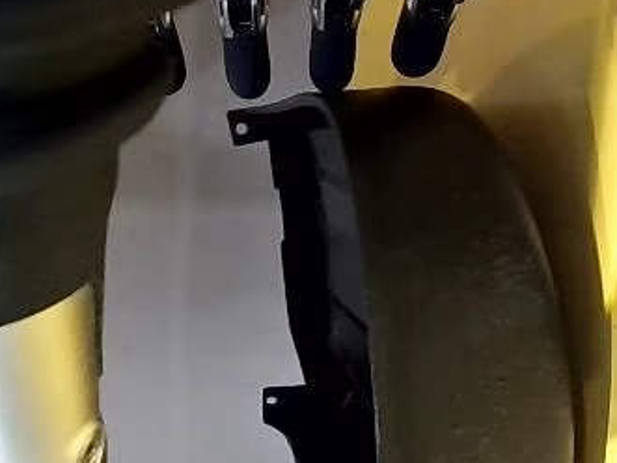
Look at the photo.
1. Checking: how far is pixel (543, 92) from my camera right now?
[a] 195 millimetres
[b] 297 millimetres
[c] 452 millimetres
a
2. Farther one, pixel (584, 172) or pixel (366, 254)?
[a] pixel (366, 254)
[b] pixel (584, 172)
b
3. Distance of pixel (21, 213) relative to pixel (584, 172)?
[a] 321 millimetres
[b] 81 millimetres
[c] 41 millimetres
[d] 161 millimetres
d
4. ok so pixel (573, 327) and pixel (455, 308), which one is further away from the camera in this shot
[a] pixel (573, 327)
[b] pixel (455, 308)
a
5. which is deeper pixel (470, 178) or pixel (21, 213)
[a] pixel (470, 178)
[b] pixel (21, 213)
a
